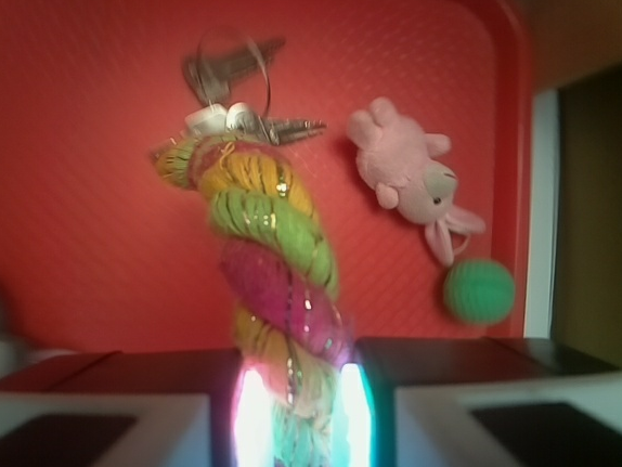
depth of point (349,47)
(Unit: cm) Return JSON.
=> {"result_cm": 21.1}
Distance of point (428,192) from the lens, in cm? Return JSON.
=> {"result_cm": 20.1}
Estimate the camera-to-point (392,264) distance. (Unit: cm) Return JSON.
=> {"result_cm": 22.3}
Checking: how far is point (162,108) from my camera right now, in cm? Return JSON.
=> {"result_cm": 18.9}
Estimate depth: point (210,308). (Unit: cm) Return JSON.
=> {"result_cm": 20.0}
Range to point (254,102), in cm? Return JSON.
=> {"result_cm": 20.0}
